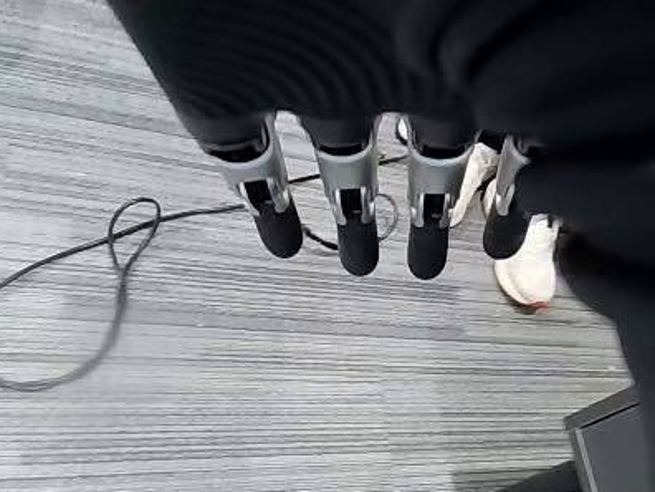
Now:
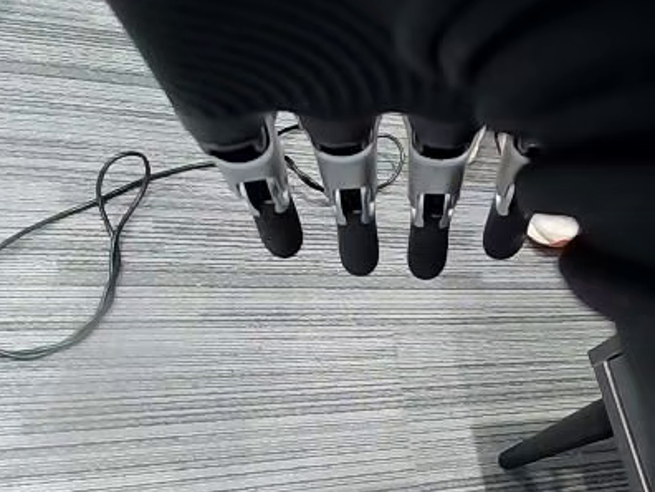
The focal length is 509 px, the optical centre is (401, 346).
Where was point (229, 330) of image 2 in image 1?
[226, 370]
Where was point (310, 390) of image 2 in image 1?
[301, 431]
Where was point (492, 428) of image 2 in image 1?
[470, 474]
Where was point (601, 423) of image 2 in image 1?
[571, 480]
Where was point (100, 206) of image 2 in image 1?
[109, 244]
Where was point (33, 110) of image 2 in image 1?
[48, 147]
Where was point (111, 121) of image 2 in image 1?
[124, 163]
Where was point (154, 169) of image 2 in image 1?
[164, 212]
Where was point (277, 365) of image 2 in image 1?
[271, 406]
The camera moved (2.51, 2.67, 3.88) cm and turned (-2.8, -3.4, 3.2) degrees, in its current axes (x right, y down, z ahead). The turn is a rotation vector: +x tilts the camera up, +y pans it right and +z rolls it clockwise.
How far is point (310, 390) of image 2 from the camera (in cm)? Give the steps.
Same point in image 1: (301, 431)
Lens distortion: small
Without the rotation = (301, 431) rotated by (2.8, 3.4, -3.2) degrees = (337, 409)
Shift in x = 337 − 310 = 27 px
Pixels from centre = 337 − 401 = -64 px
Depth = (focal length × move right − pixels from centre × move ahead) / shift = (509 × 2.51 − (-64) × 3.88) / 27 = (1277.59 − (-248.32)) / 27 = 1525.91 / 27 = 56.5 cm
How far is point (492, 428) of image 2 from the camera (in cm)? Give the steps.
Same point in image 1: (470, 474)
Lens distortion: small
Without the rotation = (470, 474) rotated by (2.8, 3.4, -3.2) degrees = (506, 444)
Shift in y = 444 − 428 = 16 px
Pixels from centre = 444 − 346 = 98 px
Depth = (focal length × move down − pixels from centre × move ahead) / shift = (509 × 2.67 − 98 × 3.88) / 16 = (1359.03 − 380.24) / 16 = 978.79 / 16 = 61.2 cm
